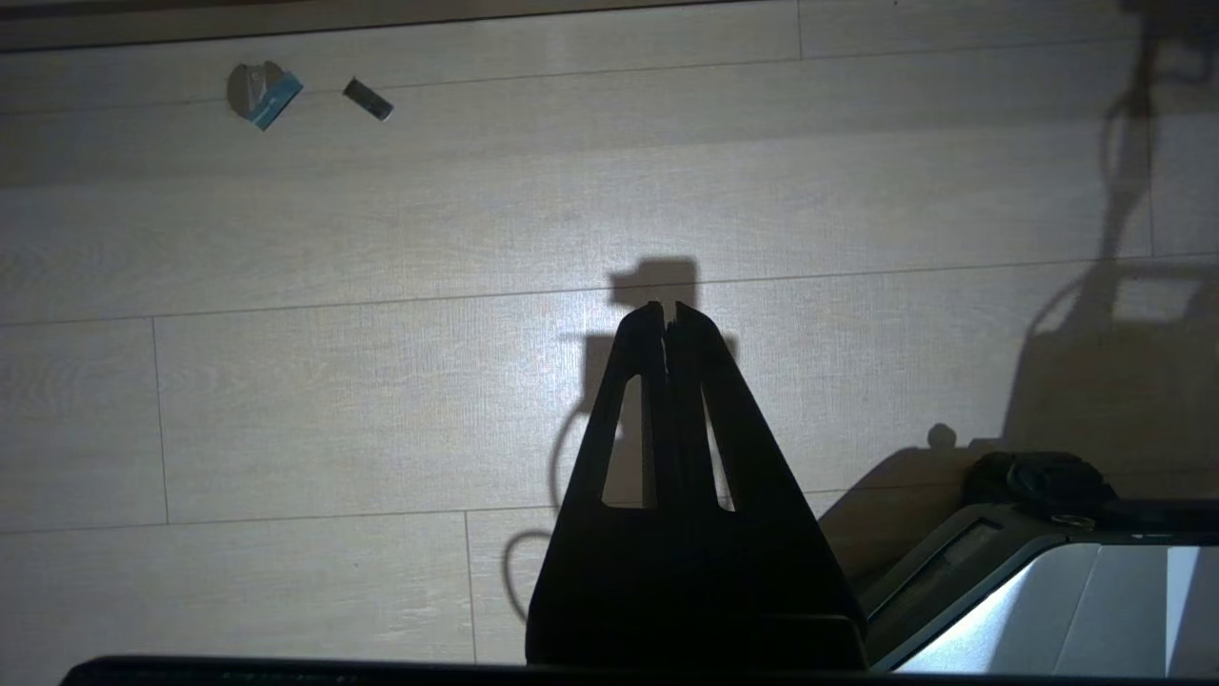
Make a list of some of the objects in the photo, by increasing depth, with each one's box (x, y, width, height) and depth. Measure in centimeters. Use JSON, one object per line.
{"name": "blue and brown package", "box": [228, 61, 74, 70], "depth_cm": 56.6}
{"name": "small dark rectangular object", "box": [343, 78, 50, 43], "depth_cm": 56.6}

